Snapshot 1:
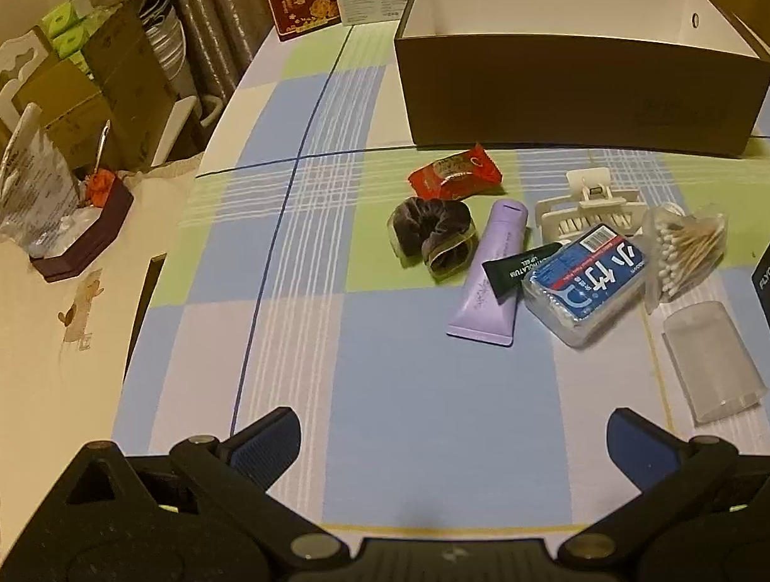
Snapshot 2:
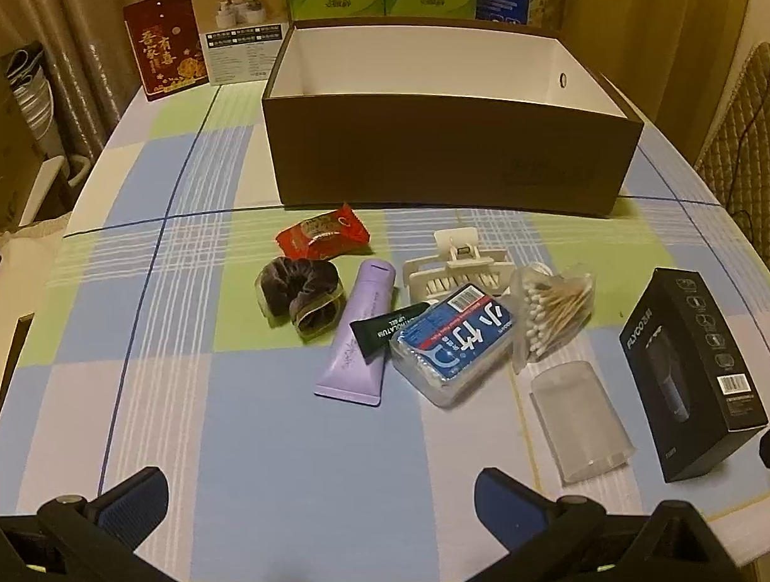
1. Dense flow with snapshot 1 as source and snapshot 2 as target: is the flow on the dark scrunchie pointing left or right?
Left.
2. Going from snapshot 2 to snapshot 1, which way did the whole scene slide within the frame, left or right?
Right.
